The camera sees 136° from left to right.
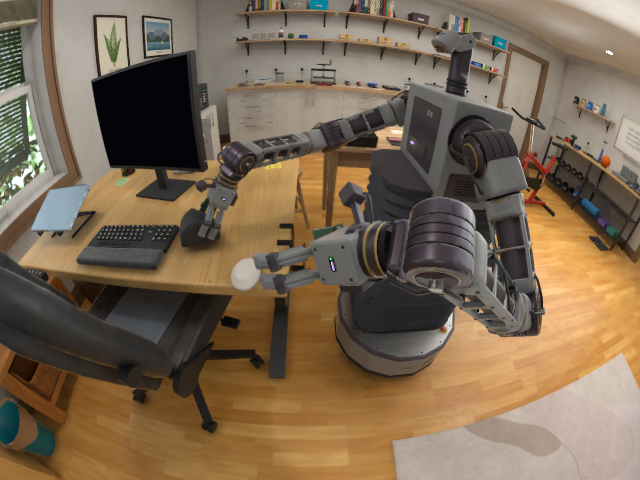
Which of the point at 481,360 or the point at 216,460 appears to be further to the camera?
the point at 481,360

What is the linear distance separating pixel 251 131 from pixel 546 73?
500.7cm

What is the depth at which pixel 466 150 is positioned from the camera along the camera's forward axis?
49.6 cm

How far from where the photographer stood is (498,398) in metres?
1.021

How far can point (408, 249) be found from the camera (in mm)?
243

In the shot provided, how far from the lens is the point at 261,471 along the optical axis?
2.615ft

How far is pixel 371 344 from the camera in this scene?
1053 millimetres

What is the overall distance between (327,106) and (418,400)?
3.071 m

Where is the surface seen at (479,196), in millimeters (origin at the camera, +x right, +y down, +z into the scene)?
(350, -95, 514)

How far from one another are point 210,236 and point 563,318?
7.626ft

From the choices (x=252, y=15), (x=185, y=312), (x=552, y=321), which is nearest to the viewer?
(x=185, y=312)

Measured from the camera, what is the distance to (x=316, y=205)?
2379 millimetres

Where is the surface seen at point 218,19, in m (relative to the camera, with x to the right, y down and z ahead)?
(-1.363, -2.960, 2.578)

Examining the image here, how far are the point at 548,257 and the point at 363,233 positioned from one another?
8.892ft

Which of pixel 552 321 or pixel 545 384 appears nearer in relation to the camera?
pixel 545 384

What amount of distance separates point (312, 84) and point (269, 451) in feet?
11.221

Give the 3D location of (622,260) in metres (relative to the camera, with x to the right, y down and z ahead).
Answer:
(4.020, 0.272, 1.920)

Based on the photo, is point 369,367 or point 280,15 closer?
point 369,367

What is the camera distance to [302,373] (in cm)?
118.8

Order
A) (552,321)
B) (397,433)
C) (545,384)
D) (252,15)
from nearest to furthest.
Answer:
(397,433), (545,384), (552,321), (252,15)

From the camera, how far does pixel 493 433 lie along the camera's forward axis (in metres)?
0.872

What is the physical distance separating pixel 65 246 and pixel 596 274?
4.036 meters

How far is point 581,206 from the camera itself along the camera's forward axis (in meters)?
2.659
